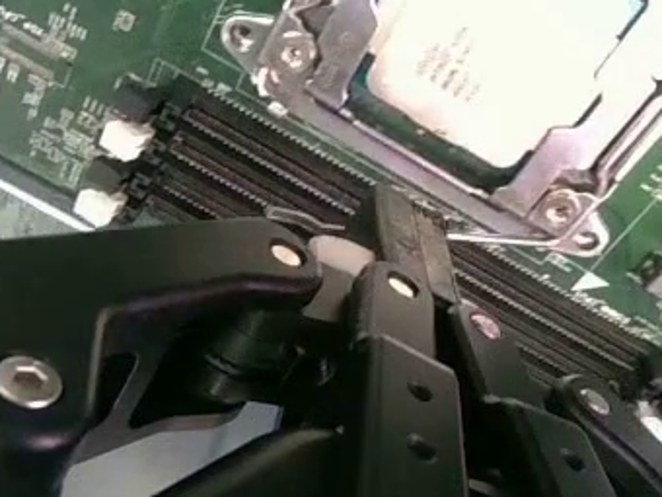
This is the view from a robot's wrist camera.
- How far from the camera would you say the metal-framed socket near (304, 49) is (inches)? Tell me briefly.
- 6.7 in.
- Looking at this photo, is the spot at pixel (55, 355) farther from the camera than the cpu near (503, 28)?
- no
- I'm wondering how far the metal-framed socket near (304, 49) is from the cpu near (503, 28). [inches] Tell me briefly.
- Best guess: 1.7 in.
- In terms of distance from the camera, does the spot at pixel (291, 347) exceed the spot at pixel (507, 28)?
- no
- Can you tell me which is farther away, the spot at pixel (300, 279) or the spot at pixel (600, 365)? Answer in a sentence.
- The spot at pixel (600, 365) sits farther back.
